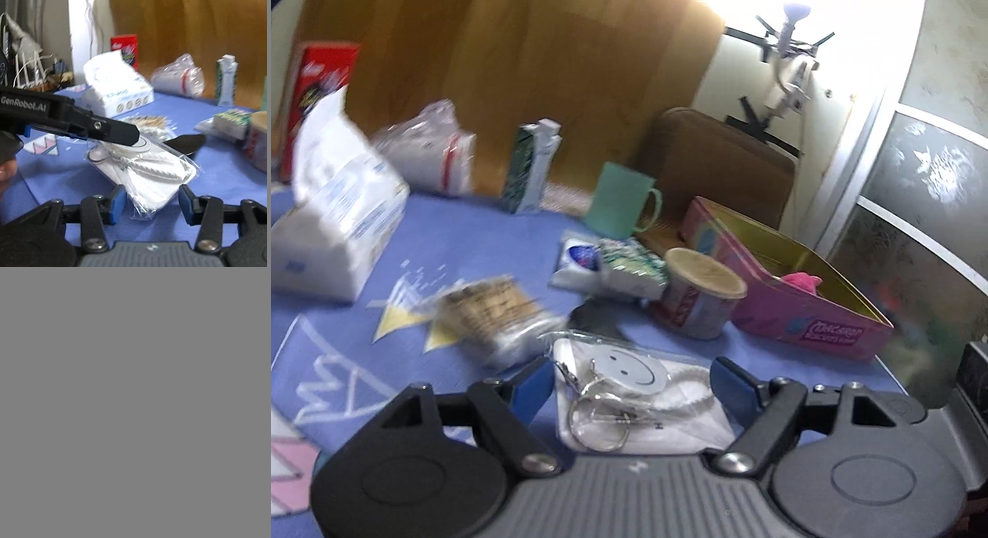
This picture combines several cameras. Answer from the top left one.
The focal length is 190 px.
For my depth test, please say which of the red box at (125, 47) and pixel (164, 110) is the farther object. The red box at (125, 47)
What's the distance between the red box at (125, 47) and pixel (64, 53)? ~16.9 inches
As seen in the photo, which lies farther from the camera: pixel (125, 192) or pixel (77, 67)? Pixel (77, 67)
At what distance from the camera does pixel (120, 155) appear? ~5.9 inches
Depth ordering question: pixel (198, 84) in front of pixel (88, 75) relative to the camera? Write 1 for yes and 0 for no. 0
